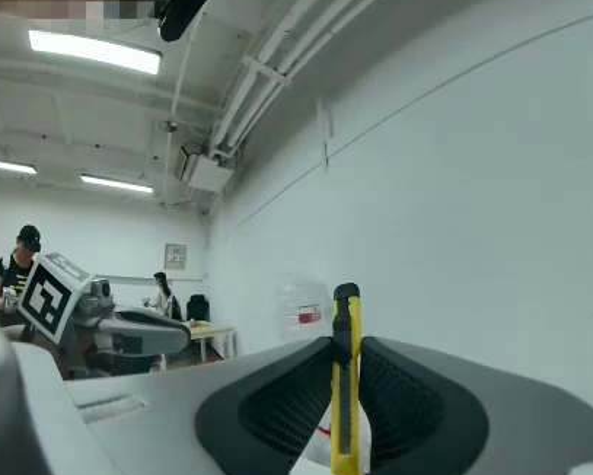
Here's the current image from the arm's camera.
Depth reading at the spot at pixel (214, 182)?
336.3 centimetres.
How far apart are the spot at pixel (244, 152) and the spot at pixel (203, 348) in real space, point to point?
323.9 centimetres.
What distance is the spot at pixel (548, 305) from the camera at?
37.8 centimetres.
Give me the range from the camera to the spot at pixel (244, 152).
324.8 centimetres.
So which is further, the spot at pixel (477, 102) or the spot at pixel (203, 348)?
The spot at pixel (203, 348).
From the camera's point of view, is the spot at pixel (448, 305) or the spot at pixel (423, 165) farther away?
The spot at pixel (423, 165).
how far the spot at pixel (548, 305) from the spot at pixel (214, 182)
374.6 centimetres.
